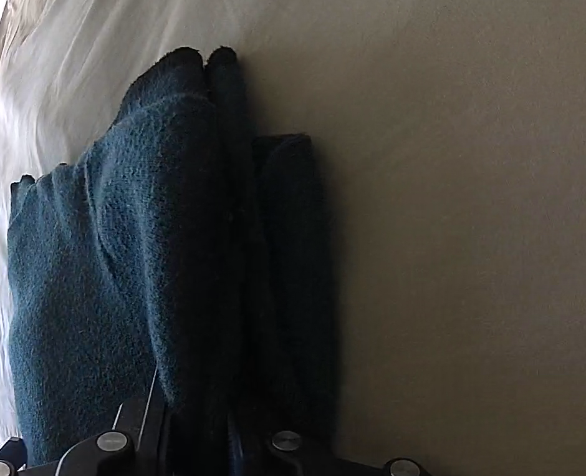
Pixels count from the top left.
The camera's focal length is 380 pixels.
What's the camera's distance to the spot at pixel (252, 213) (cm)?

10.0 centimetres

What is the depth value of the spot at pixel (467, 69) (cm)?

6.4 centimetres

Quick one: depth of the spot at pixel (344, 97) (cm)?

8.3 centimetres

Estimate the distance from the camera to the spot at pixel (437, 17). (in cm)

6.7 centimetres

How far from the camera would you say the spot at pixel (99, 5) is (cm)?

20.7 centimetres

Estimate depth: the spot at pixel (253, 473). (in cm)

7.2 centimetres

